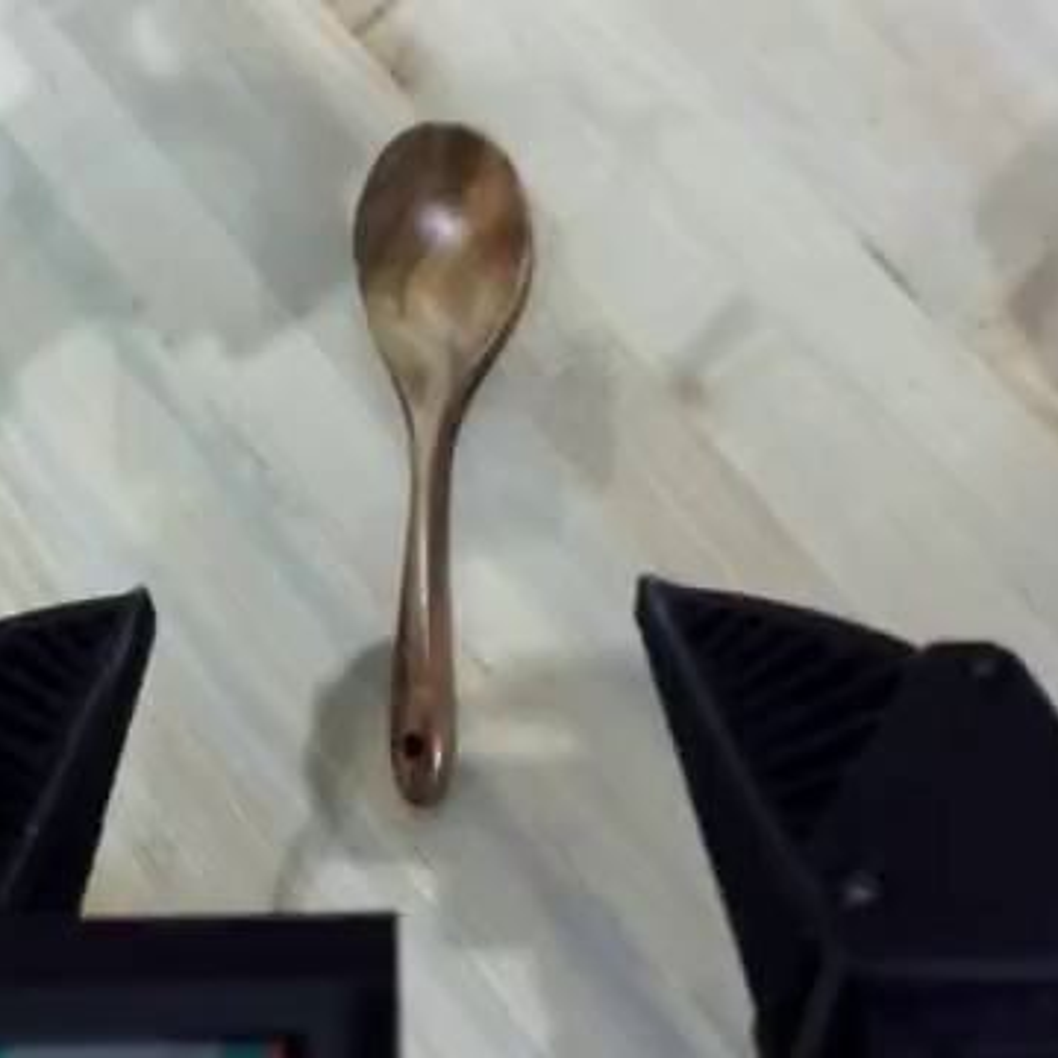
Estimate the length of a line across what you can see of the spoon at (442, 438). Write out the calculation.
True span ≈ 25.4 cm
Endpoints: (442, 124), (442, 797)
Span in pixels = 797 - 124 = 673 px
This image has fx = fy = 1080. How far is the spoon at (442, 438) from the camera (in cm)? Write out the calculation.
Distance from the camera = focal length * true span / span in pixels = 1080 * 25.4 / 673 = 40.8 cm
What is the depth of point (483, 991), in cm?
39.9
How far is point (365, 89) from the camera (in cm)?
43.9
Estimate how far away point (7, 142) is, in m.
0.464
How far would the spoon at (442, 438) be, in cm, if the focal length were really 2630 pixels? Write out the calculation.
Distance from the camera = focal length * true span / span in pixels = 2630 * 25.4 / 673 = 99.3 cm
